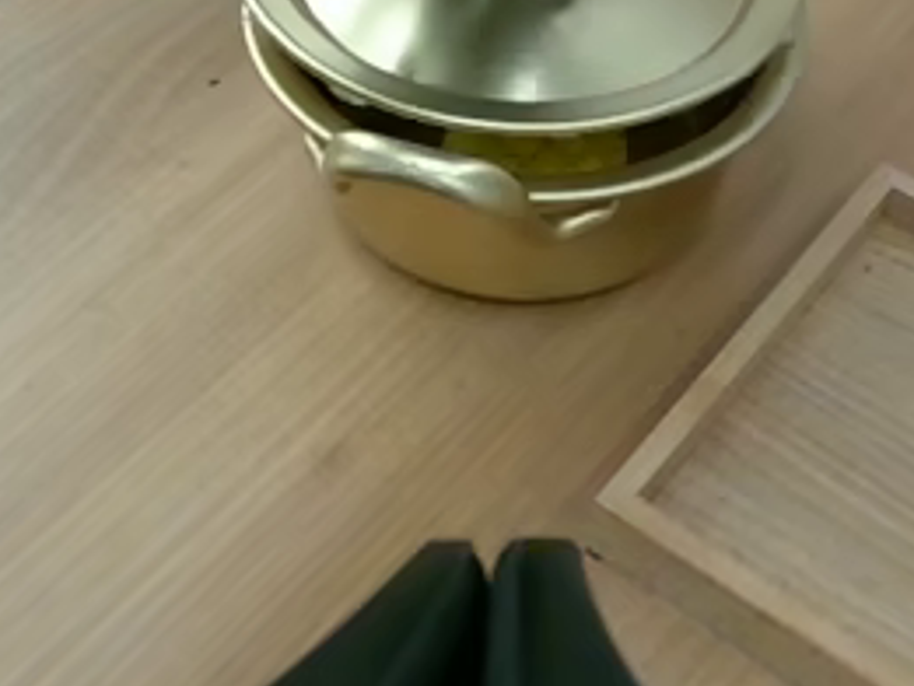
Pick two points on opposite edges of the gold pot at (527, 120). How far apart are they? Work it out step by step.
Actual span ≈ 15.2 cm
Edges: (259, 68), (799, 10)
Apparent span = √((799 - 259)² + (68 - 10)²) = 543 px
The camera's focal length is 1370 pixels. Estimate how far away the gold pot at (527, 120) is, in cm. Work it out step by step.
Distance = focal length · actual span / apparent span = 1370 · 15.2 / 543 = 38.3 cm
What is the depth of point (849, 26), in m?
0.531
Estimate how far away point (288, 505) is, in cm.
36.5
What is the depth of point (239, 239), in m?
0.428
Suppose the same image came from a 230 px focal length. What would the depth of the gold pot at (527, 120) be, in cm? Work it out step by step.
Distance = focal length · actual span / apparent span = 230 · 15.2 / 543 = 6.4 cm
